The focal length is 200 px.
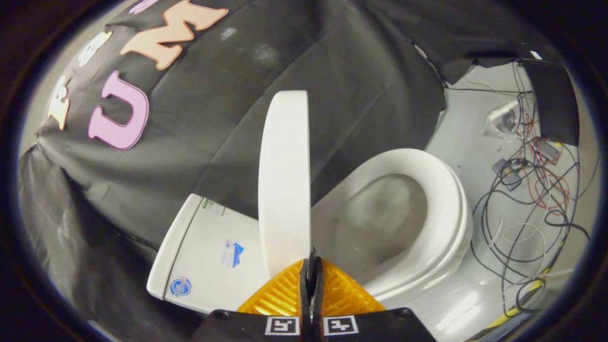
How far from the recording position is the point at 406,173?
31.5 centimetres

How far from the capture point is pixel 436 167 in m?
0.257

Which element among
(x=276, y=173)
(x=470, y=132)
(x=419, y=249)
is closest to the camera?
(x=276, y=173)

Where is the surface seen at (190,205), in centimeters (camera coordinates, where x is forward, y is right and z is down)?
(43.8, -28.6, 9.5)

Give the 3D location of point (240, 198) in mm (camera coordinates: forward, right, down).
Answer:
(685, -228, 111)

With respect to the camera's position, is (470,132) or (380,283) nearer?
(380,283)

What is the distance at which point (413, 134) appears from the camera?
76.4 cm

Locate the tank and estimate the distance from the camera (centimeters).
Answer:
(206,257), 34.8 centimeters

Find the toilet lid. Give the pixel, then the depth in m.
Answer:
(283, 177), 0.134 m

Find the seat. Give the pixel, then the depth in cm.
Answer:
(437,202), 23.1 cm

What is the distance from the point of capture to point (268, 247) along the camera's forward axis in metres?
0.130

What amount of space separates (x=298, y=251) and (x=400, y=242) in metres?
0.400

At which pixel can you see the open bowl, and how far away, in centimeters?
[383, 219], 42.6 centimeters

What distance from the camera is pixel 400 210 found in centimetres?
40.4

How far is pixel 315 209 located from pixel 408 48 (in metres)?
0.919

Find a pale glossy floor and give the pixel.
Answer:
(467, 310)

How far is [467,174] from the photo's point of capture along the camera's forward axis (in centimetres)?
52.9

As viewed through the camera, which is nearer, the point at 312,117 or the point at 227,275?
the point at 227,275

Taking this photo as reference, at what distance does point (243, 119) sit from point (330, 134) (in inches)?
12.15

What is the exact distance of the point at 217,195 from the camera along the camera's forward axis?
660 mm

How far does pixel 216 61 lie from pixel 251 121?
28.8 cm

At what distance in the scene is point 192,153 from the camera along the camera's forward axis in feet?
1.985
